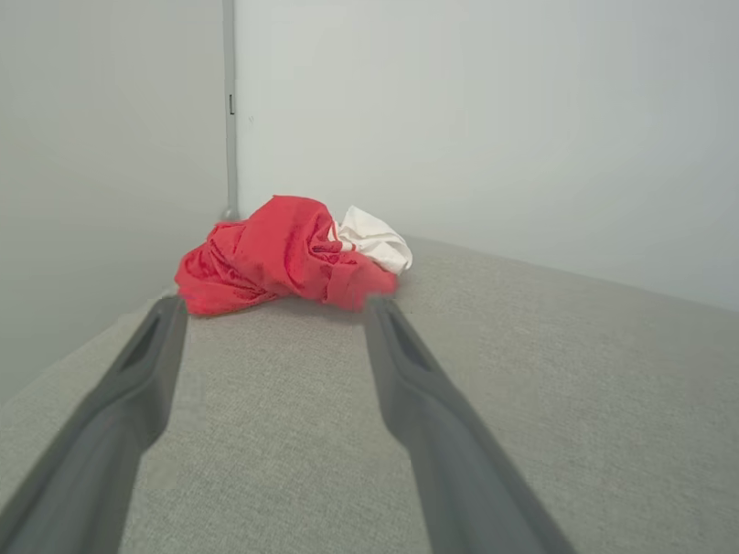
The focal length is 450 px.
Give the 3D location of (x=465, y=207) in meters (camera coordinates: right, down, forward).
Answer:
(0.153, -0.114, 0.763)

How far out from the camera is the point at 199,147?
77.8 centimetres

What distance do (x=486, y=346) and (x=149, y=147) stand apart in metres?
0.599

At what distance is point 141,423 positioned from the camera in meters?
0.073

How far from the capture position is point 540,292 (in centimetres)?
43.8

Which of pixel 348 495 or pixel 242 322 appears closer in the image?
pixel 348 495

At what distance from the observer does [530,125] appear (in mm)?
685

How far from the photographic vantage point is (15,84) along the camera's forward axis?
1.516 feet

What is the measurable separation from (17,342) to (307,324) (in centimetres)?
46.5

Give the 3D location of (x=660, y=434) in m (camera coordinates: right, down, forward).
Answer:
(0.172, 0.094, 0.292)

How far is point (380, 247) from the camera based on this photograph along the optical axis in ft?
1.275

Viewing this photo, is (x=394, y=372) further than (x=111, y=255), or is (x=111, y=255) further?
(x=111, y=255)

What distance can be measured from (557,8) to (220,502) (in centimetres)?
69.3

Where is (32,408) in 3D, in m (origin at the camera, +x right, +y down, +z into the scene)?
(-0.220, 0.087, 0.258)

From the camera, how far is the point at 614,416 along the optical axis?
0.301 meters

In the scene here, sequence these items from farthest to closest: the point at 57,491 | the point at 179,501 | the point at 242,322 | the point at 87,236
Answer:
1. the point at 87,236
2. the point at 242,322
3. the point at 179,501
4. the point at 57,491

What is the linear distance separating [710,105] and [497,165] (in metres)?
0.257

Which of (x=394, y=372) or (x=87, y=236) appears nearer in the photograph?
(x=394, y=372)

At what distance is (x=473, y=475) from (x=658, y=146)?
71.0 cm

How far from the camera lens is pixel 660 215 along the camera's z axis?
2.213 ft

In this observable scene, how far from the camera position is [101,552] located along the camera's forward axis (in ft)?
0.188

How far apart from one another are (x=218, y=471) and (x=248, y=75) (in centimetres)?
75.6

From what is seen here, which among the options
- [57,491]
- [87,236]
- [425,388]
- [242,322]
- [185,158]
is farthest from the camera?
[185,158]
